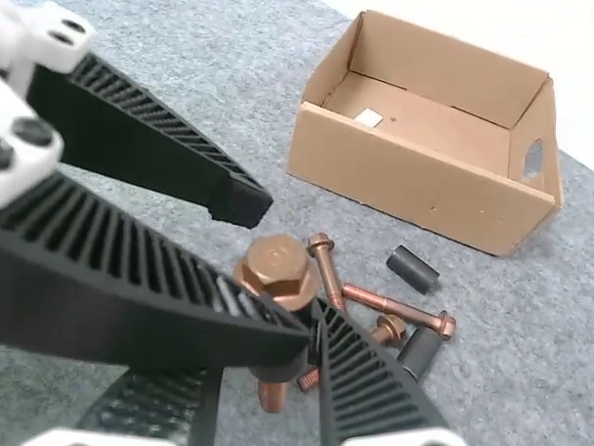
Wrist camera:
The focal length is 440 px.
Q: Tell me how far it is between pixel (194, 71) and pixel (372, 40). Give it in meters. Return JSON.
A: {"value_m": 0.175}
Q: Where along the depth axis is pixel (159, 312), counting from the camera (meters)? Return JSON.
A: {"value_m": 0.072}
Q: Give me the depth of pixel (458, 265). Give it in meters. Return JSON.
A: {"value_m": 0.331}
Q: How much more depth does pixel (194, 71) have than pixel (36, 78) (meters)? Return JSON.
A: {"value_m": 0.321}
